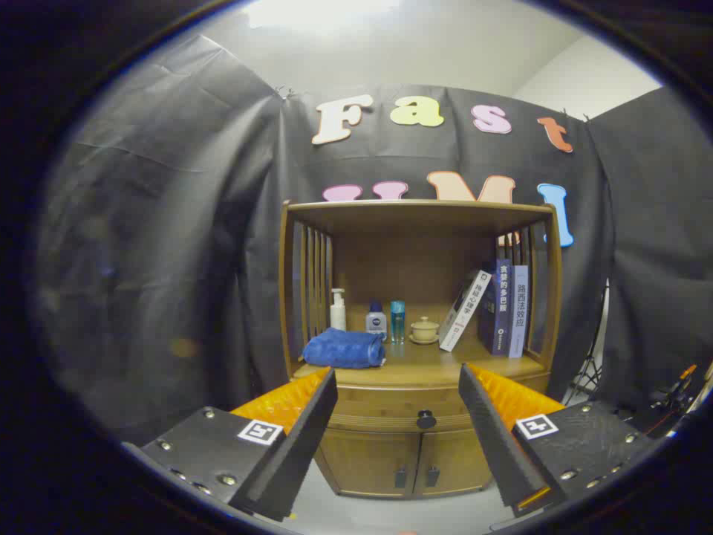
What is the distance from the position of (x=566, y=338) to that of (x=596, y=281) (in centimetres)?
32.3

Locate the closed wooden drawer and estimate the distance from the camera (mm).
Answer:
(393, 407), 386 mm

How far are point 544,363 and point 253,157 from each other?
3.865 ft

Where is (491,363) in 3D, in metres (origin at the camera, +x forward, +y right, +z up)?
(0.437, 0.290, -0.246)

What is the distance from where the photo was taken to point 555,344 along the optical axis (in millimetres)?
340

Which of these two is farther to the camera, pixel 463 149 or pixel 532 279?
pixel 463 149

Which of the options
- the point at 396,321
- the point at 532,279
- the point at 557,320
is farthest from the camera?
the point at 396,321

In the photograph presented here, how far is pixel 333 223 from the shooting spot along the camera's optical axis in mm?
578

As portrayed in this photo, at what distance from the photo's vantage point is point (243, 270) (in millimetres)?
801

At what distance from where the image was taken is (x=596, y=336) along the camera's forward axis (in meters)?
0.685

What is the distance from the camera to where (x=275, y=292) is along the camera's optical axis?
0.831 metres

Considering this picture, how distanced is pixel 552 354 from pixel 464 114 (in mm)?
1176

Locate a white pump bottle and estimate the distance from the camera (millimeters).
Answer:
(338, 310), 664 millimeters

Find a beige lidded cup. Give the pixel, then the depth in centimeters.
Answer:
(425,329), 62.3 centimeters

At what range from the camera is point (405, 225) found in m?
0.592

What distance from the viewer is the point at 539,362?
37.4cm

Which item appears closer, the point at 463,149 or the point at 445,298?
the point at 445,298

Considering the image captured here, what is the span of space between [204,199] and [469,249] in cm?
84.9

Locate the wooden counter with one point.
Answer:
[430, 365]

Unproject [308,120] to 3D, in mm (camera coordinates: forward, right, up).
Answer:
(939, -264, 796)

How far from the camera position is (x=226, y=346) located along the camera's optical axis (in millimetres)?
699

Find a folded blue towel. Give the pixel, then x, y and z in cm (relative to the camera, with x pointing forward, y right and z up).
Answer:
[344, 348], at (48.2, -2.9, -19.3)
